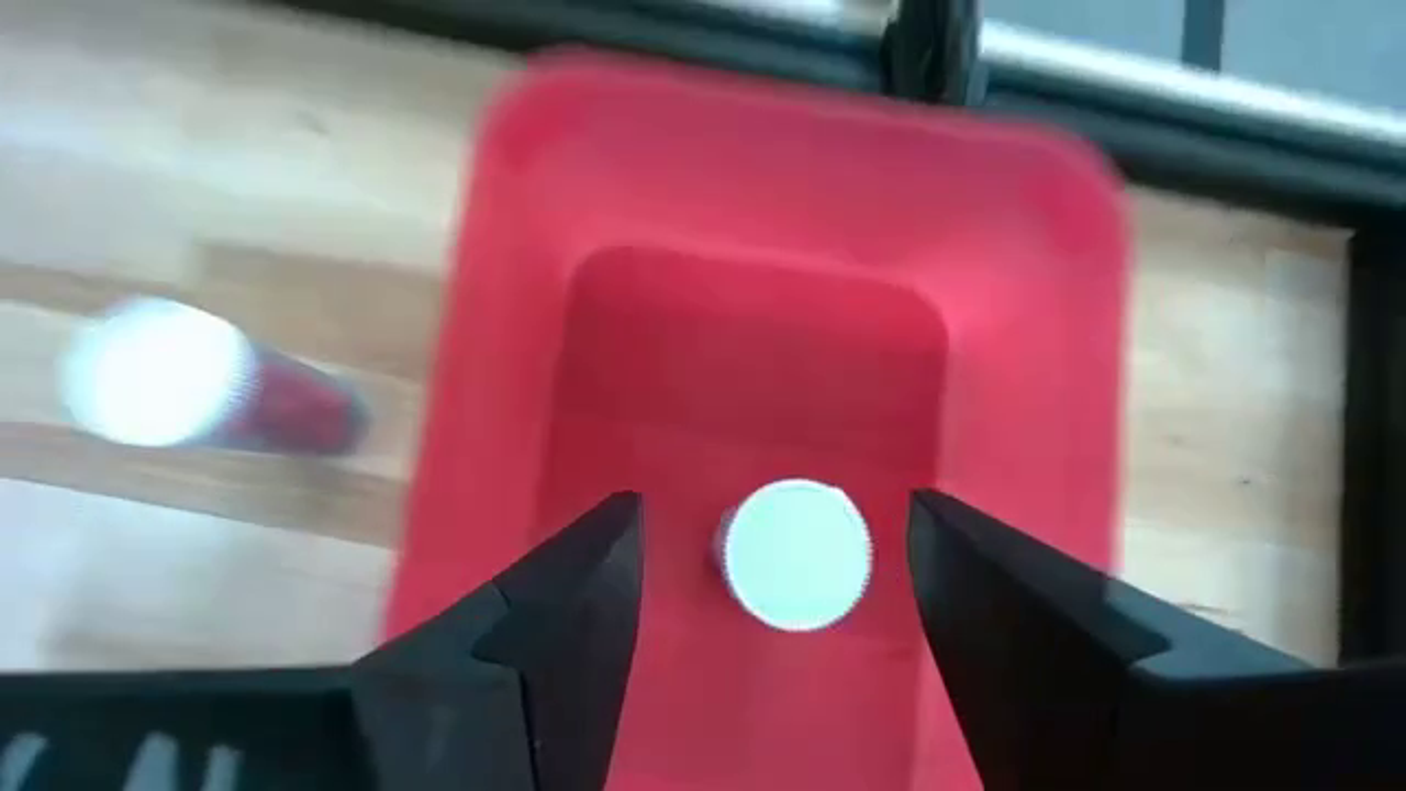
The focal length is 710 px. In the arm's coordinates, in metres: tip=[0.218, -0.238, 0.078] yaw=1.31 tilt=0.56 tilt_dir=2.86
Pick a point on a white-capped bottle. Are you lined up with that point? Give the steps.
White-capped bottle: pixel (796, 554)
Spot straight below the gripper: (774, 520)
Offset right in the image: about 0.003 m
Offset up in the image: about -0.005 m
Image right, in the arm's axes = (cos(yaw), sin(yaw)) = (cos(1.31), sin(1.31)) = (0.258, 0.966)
Image up, in the arm's axes = (-sin(yaw), cos(yaw)) = (-0.966, 0.258)
Move = offset right * image right + offset up * image up = 0.003 * (0.258, 0.966) + (-0.005) * (-0.966, 0.258) = (0.006, 0.002) m
New position = tip + move = (0.218, -0.238) + (0.006, 0.002) = (0.224, -0.236) m
Length of the move = sqrt(0.006^2 + 0.002^2) = 0.006 m
Lined up (within 0.02 m)? 0.006 < 0.02, so yes
